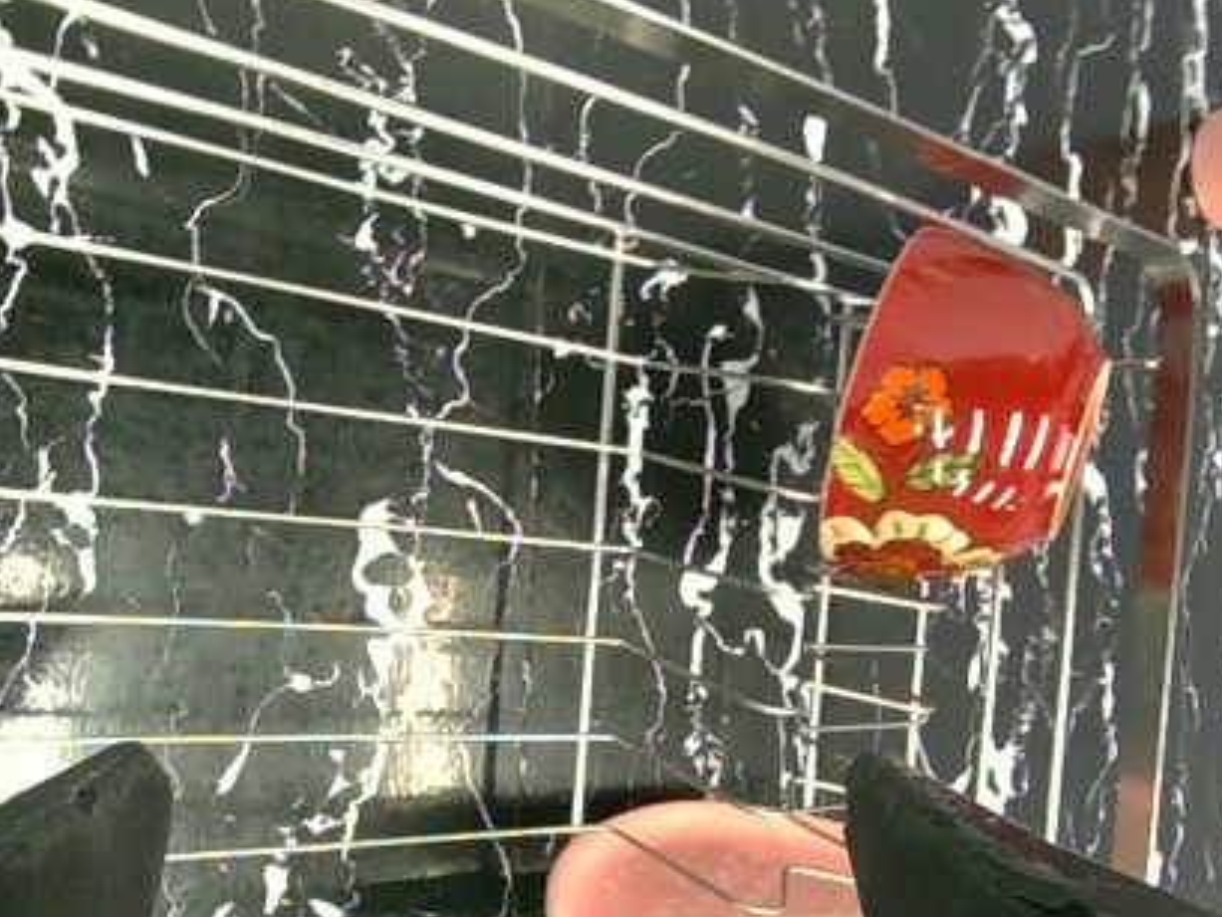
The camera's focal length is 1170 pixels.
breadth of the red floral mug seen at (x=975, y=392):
74 mm
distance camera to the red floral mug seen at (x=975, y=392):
334 mm
